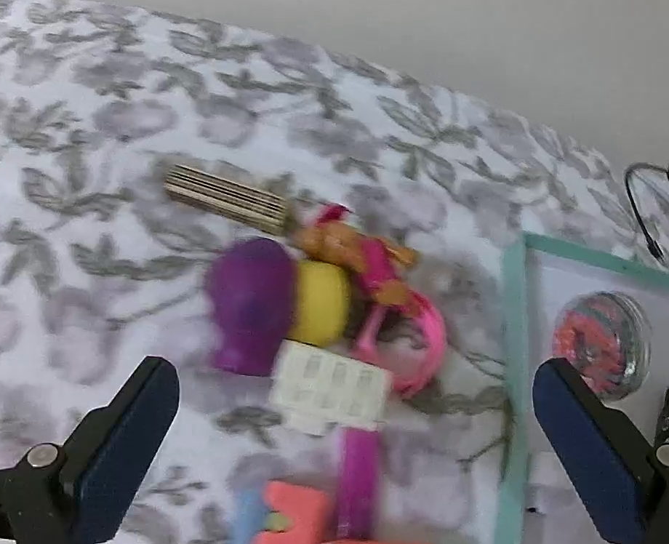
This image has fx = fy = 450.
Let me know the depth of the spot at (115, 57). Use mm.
Its depth is about 338 millimeters.
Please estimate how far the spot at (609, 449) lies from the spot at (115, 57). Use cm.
Approximately 43.2 centimeters.
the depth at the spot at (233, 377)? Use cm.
The spot at (233, 377) sits about 23.5 centimeters away.
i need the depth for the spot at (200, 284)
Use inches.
That's 10.1 inches.
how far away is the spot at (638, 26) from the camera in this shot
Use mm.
Estimated at 308 millimeters.
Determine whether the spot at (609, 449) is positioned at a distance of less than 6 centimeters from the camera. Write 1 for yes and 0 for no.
0
